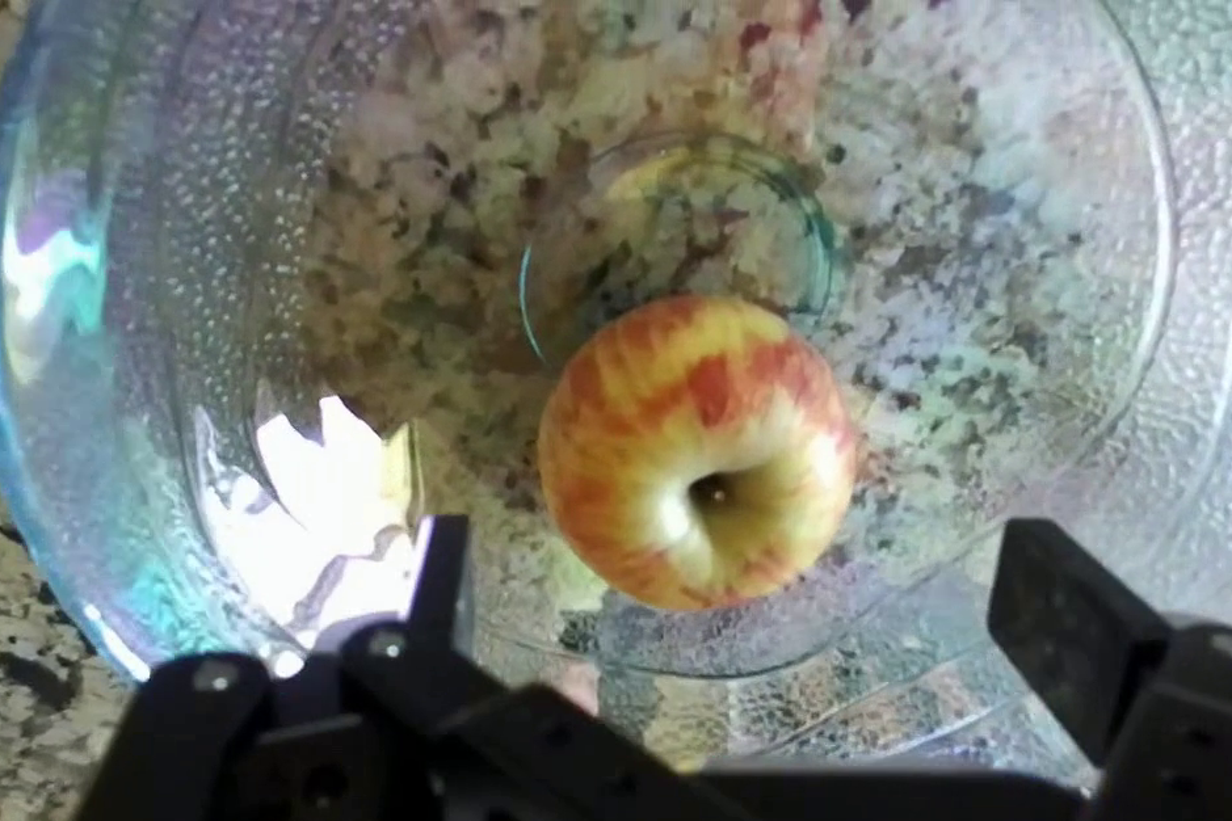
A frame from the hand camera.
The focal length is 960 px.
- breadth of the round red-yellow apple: 3.0 inches
